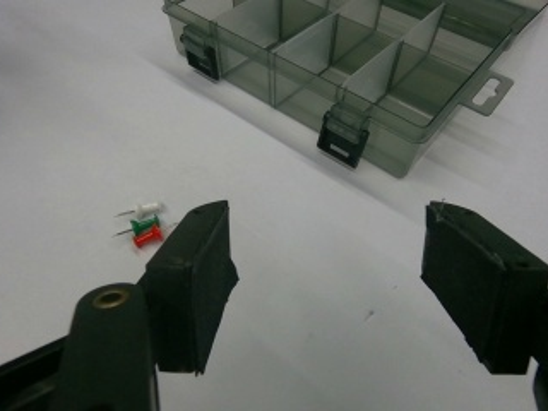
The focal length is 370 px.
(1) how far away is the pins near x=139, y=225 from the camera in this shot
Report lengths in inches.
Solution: 7.3 inches
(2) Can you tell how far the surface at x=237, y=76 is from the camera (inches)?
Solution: 9.8 inches
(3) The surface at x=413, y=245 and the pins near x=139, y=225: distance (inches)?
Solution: 5.4 inches
